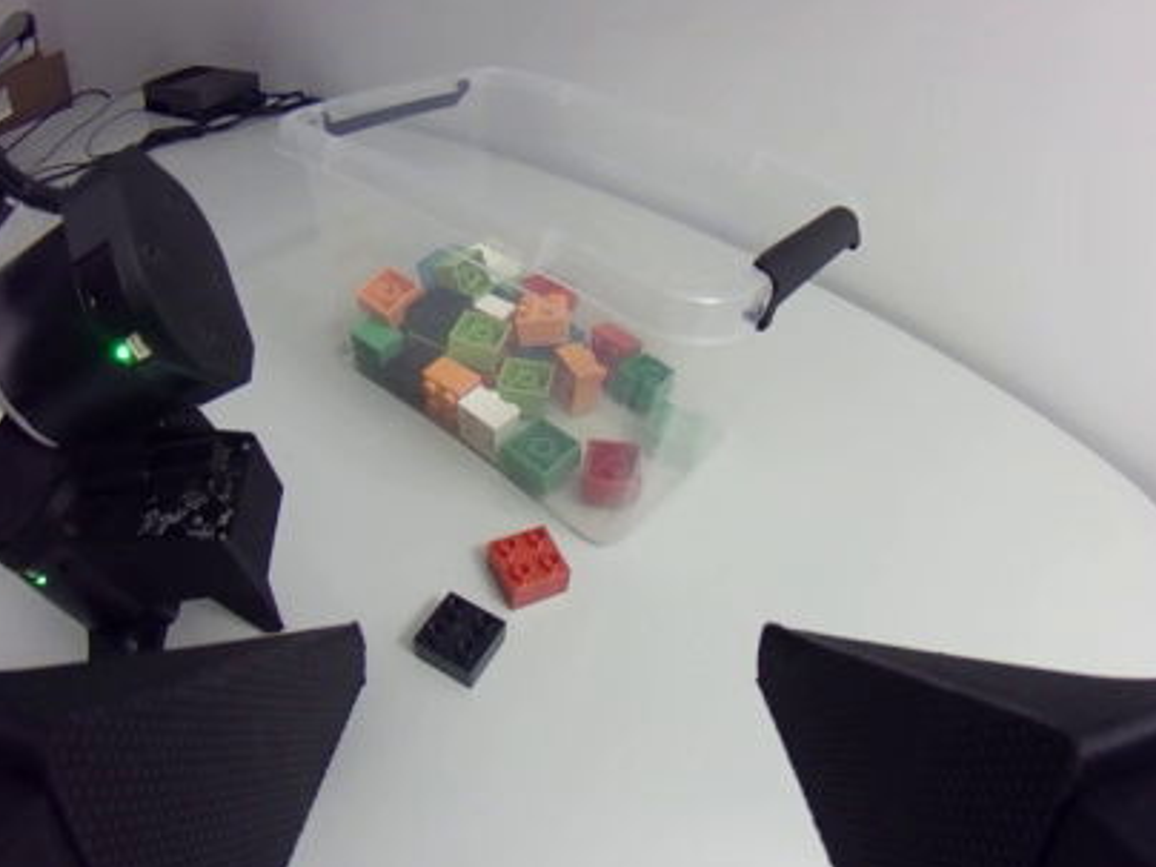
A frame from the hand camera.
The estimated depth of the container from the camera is 40 centimetres.
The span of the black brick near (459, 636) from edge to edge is 3 centimetres.
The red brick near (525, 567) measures 4 centimetres across.
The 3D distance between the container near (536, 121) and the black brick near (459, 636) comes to 34 centimetres.
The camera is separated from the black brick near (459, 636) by 29 centimetres.
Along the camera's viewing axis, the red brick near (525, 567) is 32 centimetres out.
